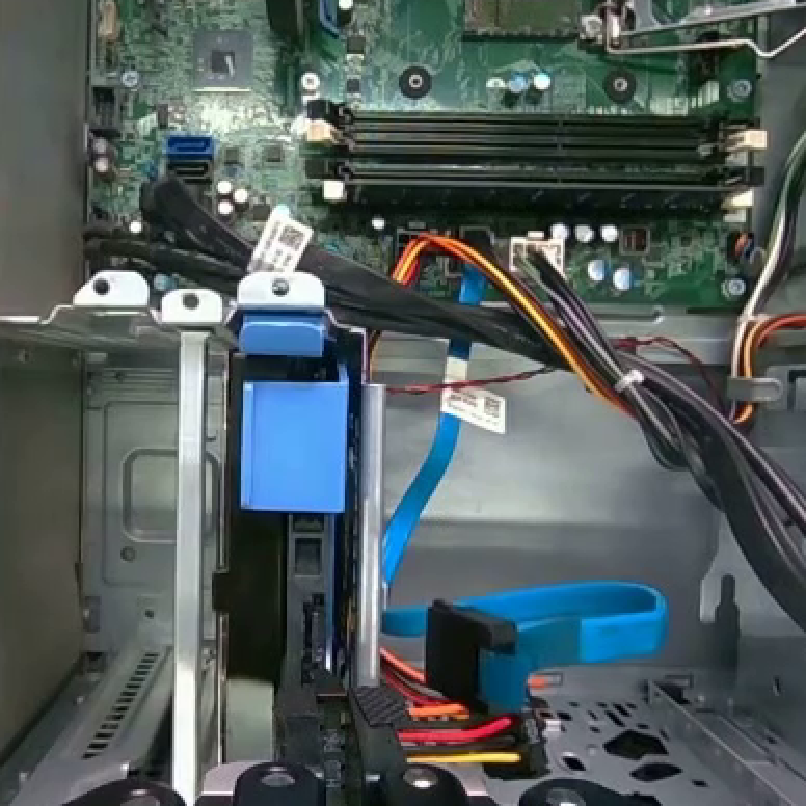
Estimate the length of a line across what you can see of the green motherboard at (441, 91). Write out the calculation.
Actual size ≈ 24.5 cm
Edges: (93, 68), (754, 112)
Apparent size = sqrt((754 - 93)^2 + (112 - 68)^2) = 662 px
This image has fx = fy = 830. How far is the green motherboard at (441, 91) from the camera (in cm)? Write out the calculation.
Depth = focal length * actual size / apparent size = 830 * 24.5 / 662 = 30.7 cm
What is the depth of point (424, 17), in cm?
30.4
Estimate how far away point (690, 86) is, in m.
0.302
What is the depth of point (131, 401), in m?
0.321
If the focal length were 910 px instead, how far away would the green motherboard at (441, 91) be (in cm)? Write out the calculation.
Depth = focal length * actual size / apparent size = 910 * 24.5 / 662 = 33.7 cm
